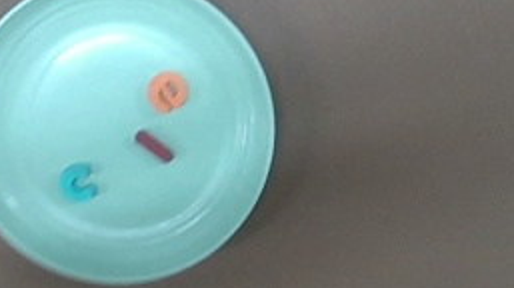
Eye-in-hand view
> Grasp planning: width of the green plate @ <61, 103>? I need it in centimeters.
approx. 19.7 cm
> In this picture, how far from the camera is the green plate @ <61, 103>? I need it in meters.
approx. 0.501 m
